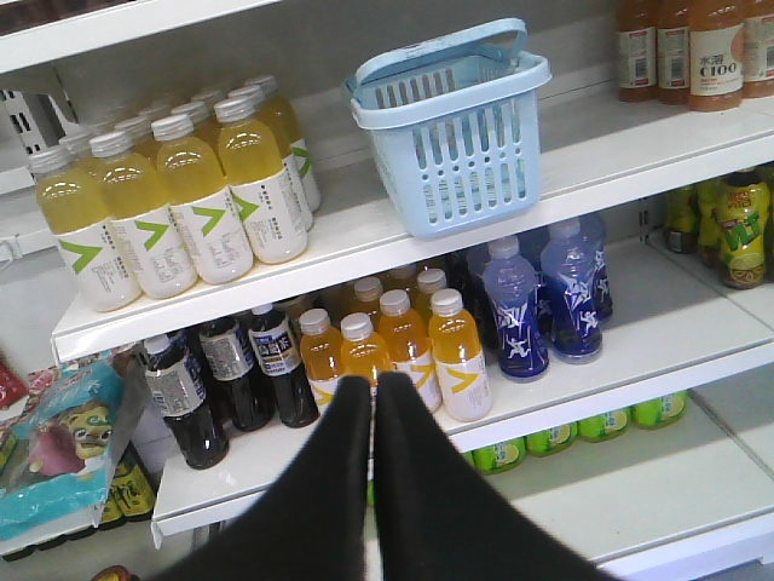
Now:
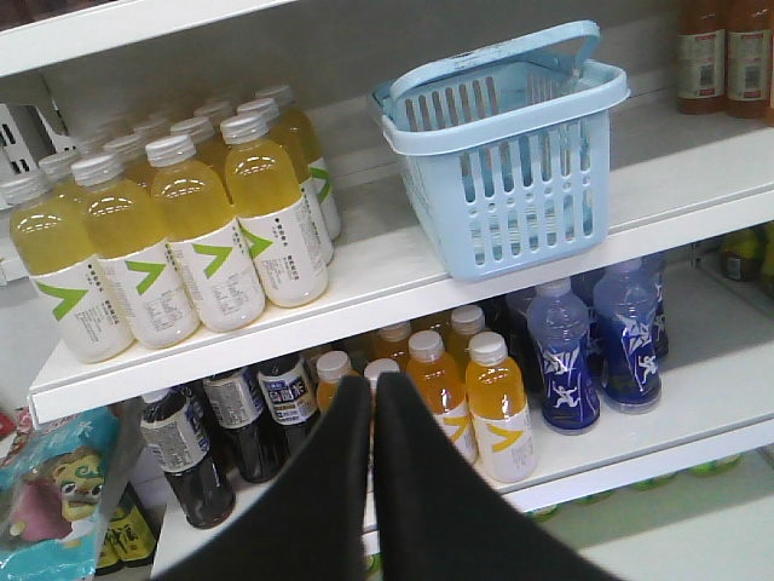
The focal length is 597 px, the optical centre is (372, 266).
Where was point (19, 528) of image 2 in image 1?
[38, 465]
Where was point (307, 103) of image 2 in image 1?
[290, 93]
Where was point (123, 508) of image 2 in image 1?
[126, 466]
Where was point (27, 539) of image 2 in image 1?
[45, 474]
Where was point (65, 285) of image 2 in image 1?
[83, 242]
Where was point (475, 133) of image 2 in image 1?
[424, 110]
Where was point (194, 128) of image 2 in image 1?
[192, 110]
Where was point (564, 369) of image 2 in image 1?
[515, 323]
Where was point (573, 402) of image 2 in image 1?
[524, 352]
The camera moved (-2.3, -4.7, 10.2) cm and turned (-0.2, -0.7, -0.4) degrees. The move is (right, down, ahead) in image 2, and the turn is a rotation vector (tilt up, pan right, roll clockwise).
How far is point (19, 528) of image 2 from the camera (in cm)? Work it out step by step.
In image 1: (38, 465)
Lens distortion: small
With the camera's turn undone = (38, 465) rotated by (0.2, 0.7, 0.4) degrees = (47, 459)
Disparity in y = 459 - 528 = -69 px
Pixels from centre = 459 - 266 = 193 px
Depth = (focal length * move down - pixels from centre * move ahead) / disparity = (597 * (-4.7) - 193 * 10.2) / (-69) = (-2805.9 - 1968.6) / (-69) = -4774.5 / (-69) = 69.2 cm
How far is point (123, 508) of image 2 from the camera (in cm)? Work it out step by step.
In image 1: (126, 466)
Lens distortion: small
With the camera's turn undone = (126, 466) rotated by (0.2, 0.7, 0.4) degrees = (133, 461)
Disparity in y = 461 - 508 = -47 px
Pixels from centre = 461 - 266 = 195 px
Depth = (focal length * move down - pixels from centre * move ahead) / disparity = (597 * (-4.7) - 195 * 10.2) / (-47) = (-2805.9 - 1989) / (-47) = -4794.9 / (-47) = 102.0 cm
